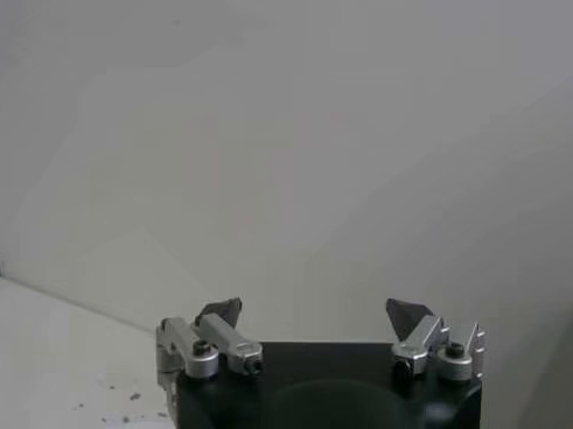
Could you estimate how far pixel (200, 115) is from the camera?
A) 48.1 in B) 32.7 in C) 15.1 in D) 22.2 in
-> D
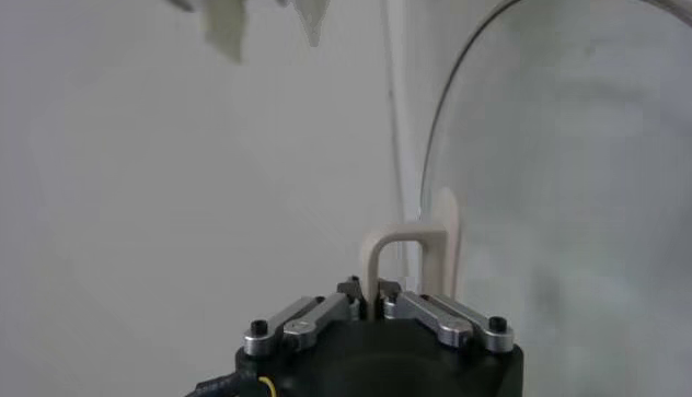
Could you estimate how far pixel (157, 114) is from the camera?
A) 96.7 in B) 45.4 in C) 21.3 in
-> C
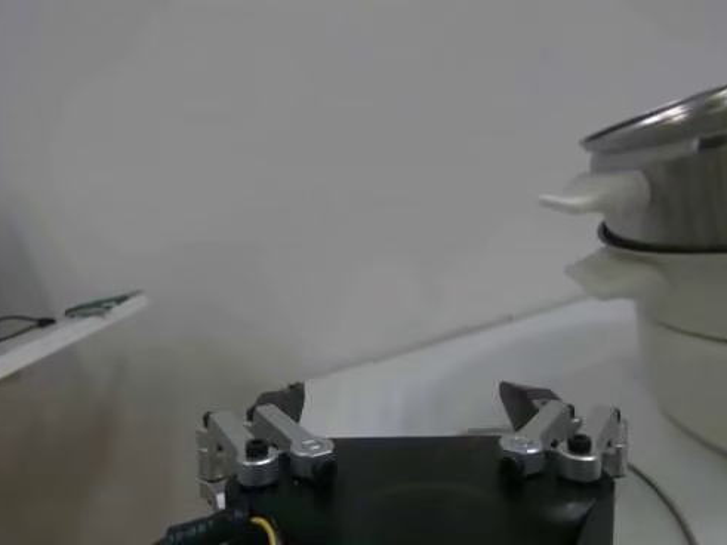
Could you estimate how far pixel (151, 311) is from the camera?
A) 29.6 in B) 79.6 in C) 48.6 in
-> A
